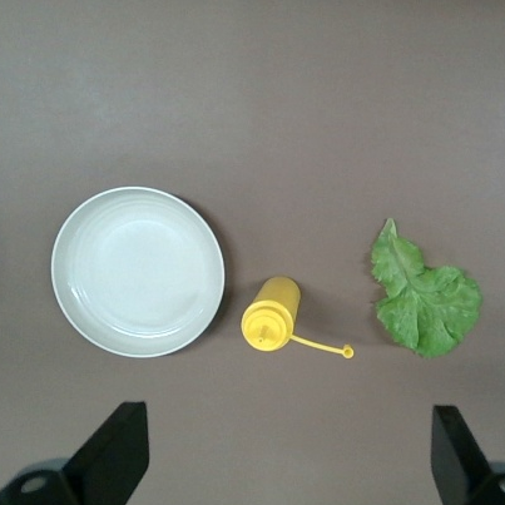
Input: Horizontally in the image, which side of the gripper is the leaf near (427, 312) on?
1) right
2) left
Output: 1)
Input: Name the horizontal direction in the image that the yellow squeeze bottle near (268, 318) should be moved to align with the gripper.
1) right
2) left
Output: 1)
